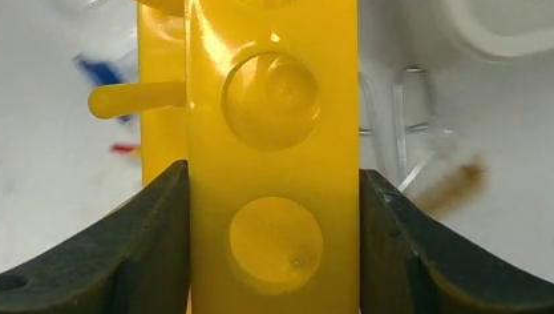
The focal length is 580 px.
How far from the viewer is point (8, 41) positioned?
420 mm

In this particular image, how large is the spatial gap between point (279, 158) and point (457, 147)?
337mm

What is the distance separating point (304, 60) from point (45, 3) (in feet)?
1.191

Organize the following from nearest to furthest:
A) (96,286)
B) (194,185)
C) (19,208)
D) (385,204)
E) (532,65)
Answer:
1. (96,286)
2. (385,204)
3. (194,185)
4. (19,208)
5. (532,65)

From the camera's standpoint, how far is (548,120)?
443 mm

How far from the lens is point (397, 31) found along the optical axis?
1.445ft

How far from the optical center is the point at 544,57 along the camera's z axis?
1.468 ft

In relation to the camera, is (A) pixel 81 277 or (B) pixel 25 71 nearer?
(A) pixel 81 277

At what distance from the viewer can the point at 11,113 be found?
0.417 metres

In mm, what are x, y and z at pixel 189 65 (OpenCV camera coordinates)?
(-19, -20, 126)

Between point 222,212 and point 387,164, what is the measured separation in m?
0.315

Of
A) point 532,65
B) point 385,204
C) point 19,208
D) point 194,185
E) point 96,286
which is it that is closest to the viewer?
point 96,286

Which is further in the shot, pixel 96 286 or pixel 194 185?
pixel 194 185

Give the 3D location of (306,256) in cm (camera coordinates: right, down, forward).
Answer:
(0.7, 2.2, 13.3)

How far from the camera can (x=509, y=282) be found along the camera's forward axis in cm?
7.4

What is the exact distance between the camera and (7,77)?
0.418 metres

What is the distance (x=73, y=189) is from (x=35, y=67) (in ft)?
0.310

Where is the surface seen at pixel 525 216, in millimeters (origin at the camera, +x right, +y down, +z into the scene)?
(187, 44, 436)

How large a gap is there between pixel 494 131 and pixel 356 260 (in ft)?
1.135

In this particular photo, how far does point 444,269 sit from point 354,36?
0.193 feet

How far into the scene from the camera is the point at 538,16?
17.60 inches

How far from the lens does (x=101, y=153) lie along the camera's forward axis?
1.374ft
